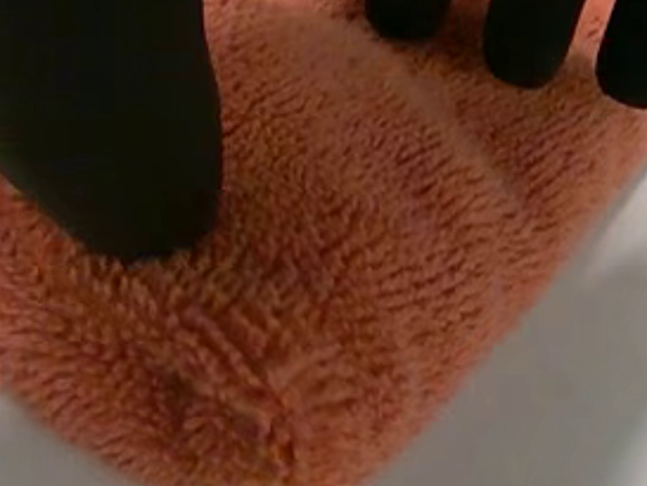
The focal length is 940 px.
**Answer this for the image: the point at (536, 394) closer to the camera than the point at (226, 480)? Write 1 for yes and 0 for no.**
0

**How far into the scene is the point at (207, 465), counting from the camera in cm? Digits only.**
11.4

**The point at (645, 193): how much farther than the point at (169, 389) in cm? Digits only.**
8.8

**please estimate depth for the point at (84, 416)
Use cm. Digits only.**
11.5

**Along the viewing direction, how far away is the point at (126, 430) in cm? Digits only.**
11.5

